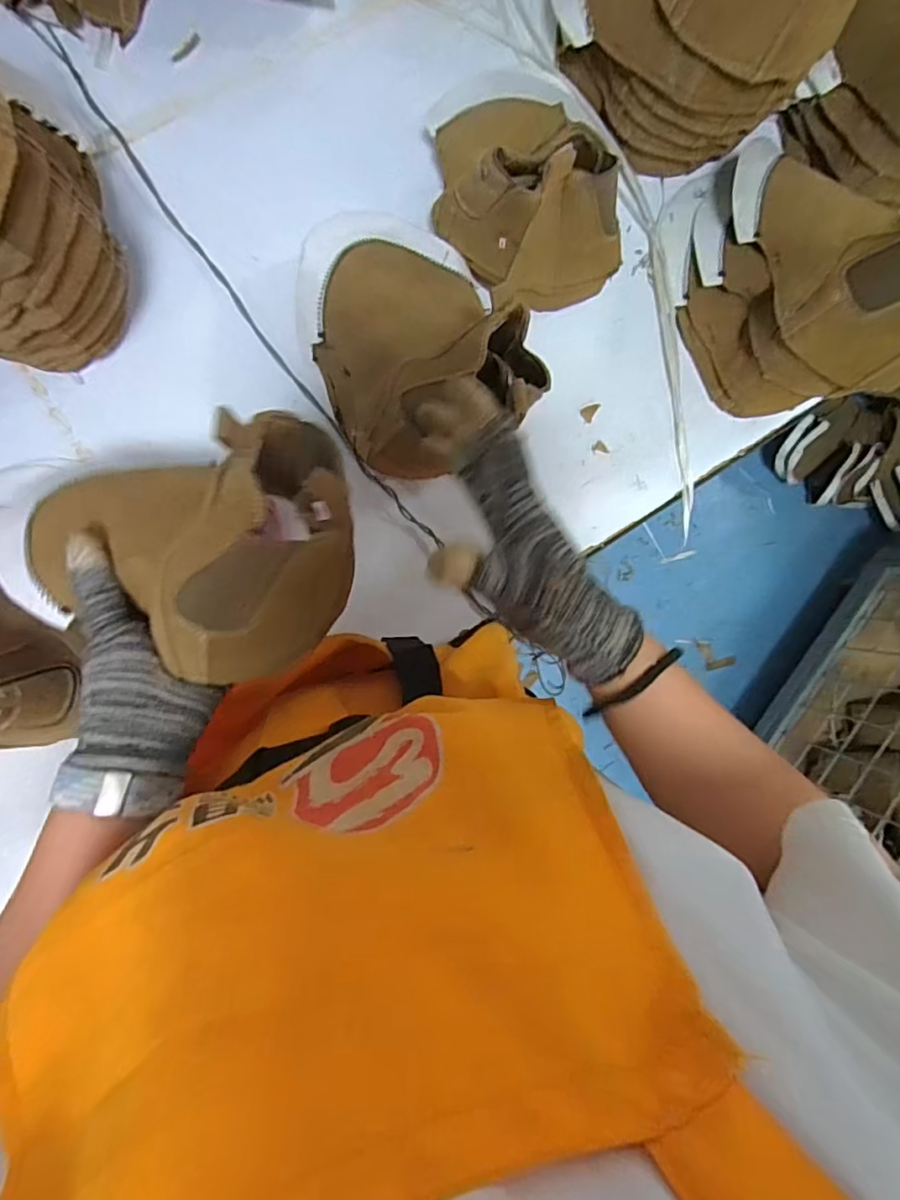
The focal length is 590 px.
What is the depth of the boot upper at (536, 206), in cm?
50.8
